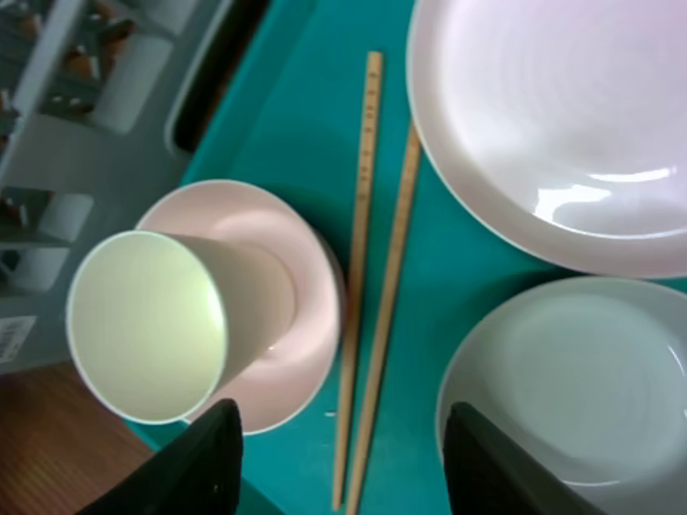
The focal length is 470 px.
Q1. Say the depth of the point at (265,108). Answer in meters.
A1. 0.253 m.

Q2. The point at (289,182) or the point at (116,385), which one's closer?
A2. The point at (116,385).

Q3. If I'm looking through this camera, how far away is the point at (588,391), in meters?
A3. 0.209 m.

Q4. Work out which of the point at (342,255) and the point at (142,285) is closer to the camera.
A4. The point at (142,285).

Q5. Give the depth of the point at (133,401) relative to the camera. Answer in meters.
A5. 0.182 m.

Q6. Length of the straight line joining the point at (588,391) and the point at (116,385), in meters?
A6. 0.203 m.

